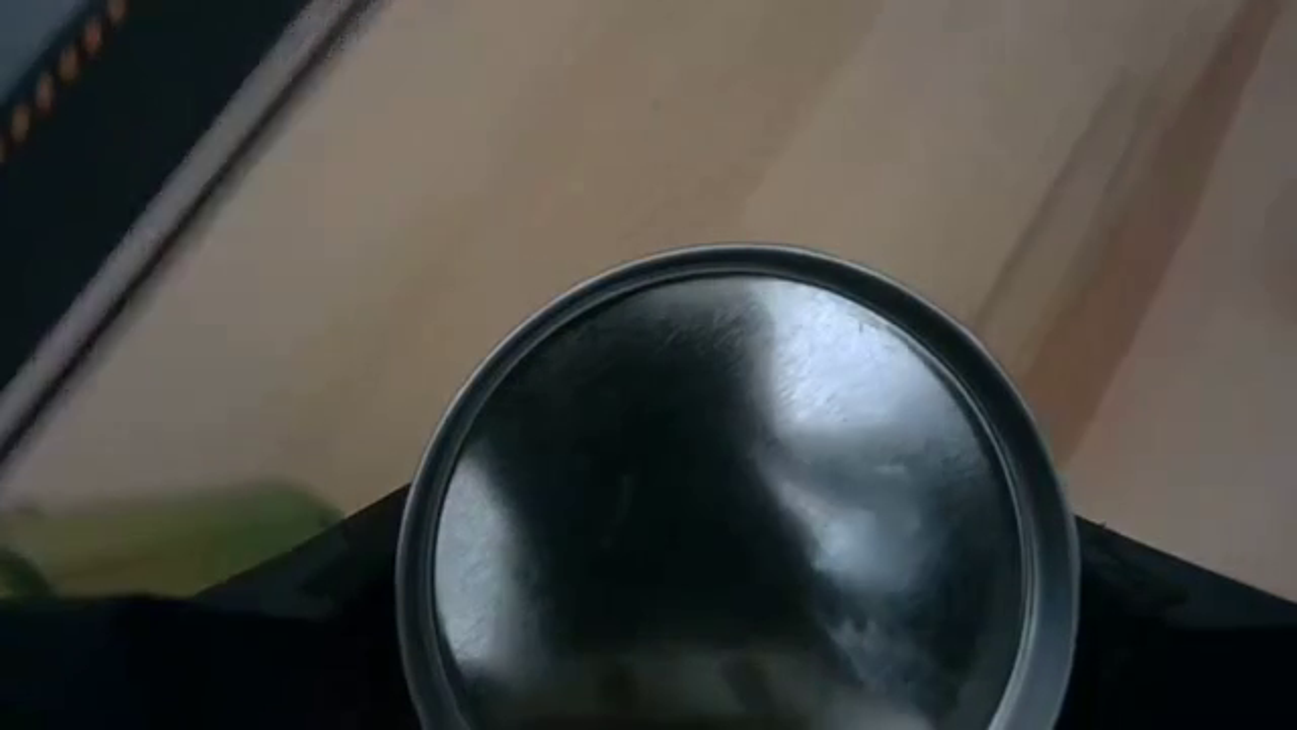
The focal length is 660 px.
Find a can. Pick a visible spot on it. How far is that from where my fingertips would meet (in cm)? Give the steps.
Where the fingertips would meet: pixel (713, 486), depth ≈ 11.0 cm
Can: pixel (734, 497), depth ≈ 8.4 cm
Forward = object depth − fingertip depth = 8.4 − 11.0 = -2.6 cm
Right of the fingertips ≈ 0.0 cm
Down from the fingertips ≈ -0.3 cm
Total distance = √(forward² + right² + down²) = √((-2.6)² + 0.0² + (-0.3)²) = 2.6 cm
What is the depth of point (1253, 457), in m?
0.23
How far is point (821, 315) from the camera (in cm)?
8.6
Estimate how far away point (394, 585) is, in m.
0.07
